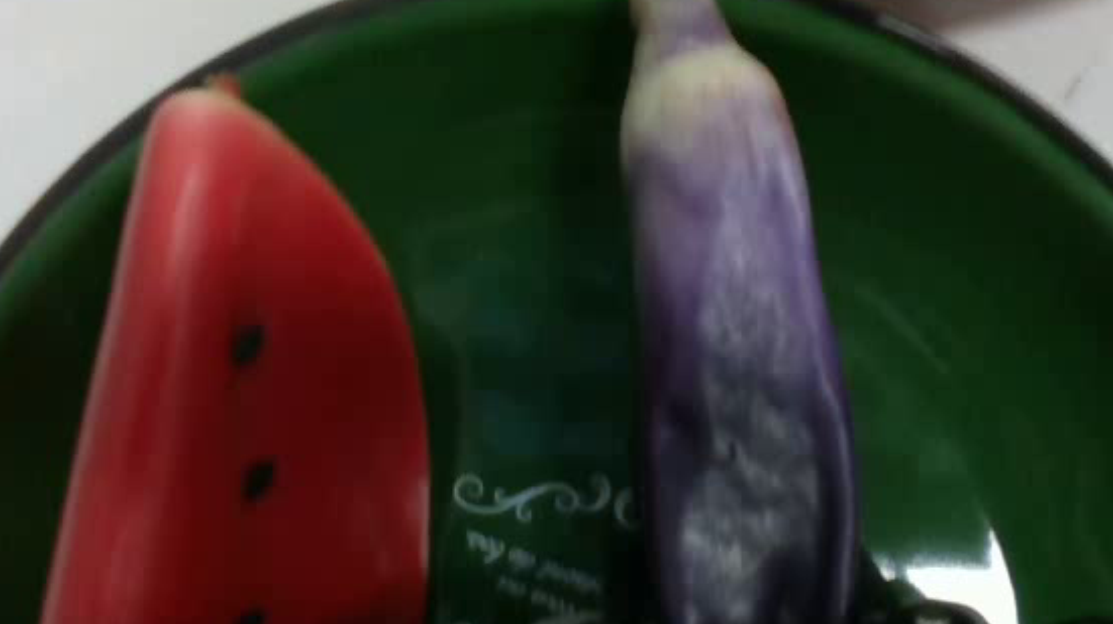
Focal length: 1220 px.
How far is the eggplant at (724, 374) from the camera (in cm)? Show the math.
Real span ≈ 2.7 cm
Edges: (642, 380), (839, 368)
Span in the image = √((839 − 642)² + (380 − 368)²) = 197 px
Distance = focal length × real span ÷ span in the image = 1220 × 2.7 ÷ 197 = 16.7 cm
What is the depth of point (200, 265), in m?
0.130
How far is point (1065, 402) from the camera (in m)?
0.194
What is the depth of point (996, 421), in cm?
19.7
